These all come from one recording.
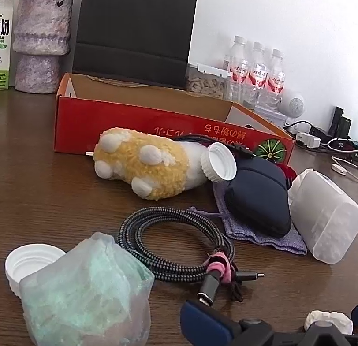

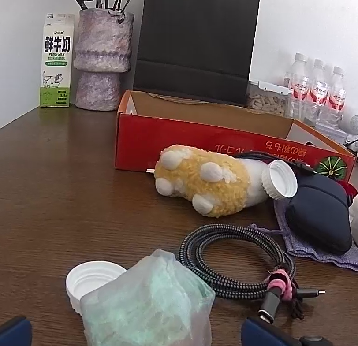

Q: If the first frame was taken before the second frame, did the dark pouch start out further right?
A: no
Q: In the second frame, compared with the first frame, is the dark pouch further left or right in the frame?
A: right
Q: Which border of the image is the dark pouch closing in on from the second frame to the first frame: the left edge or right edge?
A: left edge
